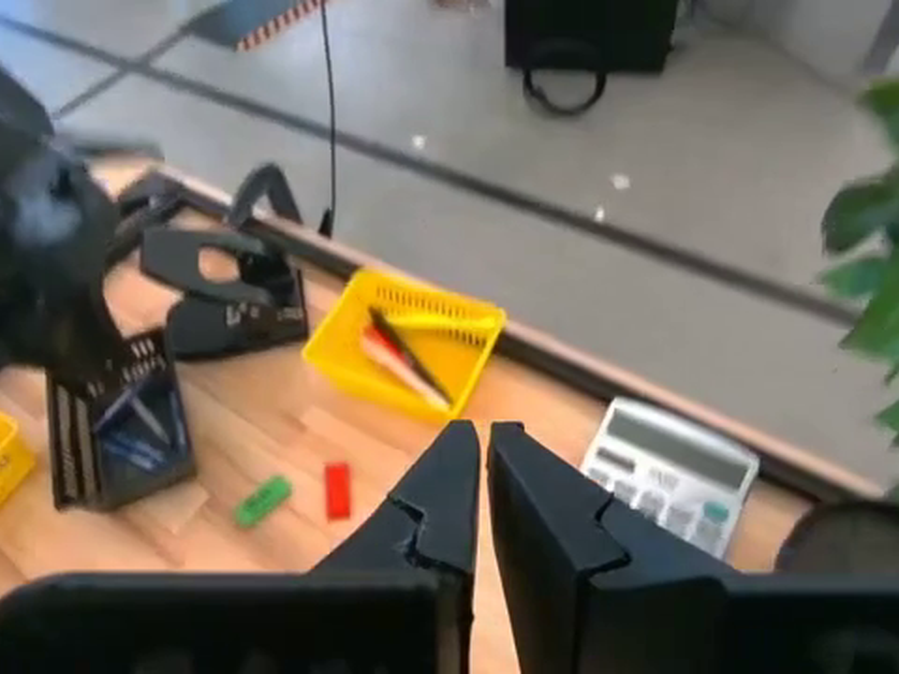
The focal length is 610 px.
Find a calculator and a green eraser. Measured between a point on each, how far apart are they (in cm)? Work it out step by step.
Calculator: pixel (678, 470), depth ≈ 46.8 cm
Green eraser: pixel (274, 489), depth ≈ 52.2 cm
Offset across the image ≈ 32.7 cm
Depth offset = 52.2 - 46.8 = 5.4 cm
Distance = sqrt(offset across the image^2 + depth offset^2) = sqrt(32.7^2 + 5.4^2) = 33.1 cm
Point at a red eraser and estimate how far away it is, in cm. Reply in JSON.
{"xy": [336, 468], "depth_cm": 52.6}
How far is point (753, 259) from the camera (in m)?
1.673
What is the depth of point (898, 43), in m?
2.227
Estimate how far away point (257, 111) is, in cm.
237.5
